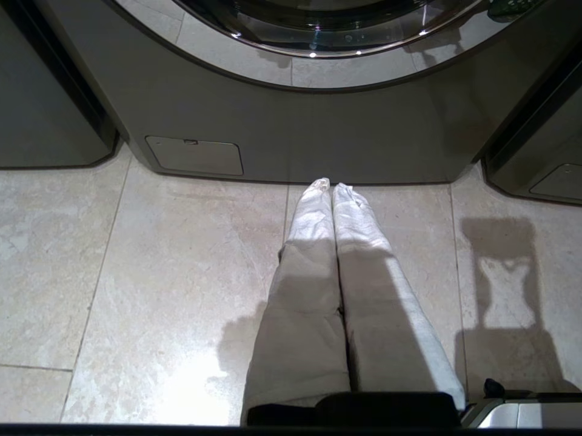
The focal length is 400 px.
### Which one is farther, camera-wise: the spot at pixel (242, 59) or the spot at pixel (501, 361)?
The spot at pixel (501, 361)

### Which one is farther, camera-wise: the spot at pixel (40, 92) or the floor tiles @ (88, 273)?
The floor tiles @ (88, 273)

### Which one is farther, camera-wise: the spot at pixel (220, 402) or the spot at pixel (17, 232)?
The spot at pixel (17, 232)

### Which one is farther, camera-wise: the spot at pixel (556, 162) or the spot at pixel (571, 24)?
The spot at pixel (556, 162)

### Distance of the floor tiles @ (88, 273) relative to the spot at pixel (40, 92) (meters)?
0.323 m

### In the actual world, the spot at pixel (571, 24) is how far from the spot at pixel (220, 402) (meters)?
0.718 m

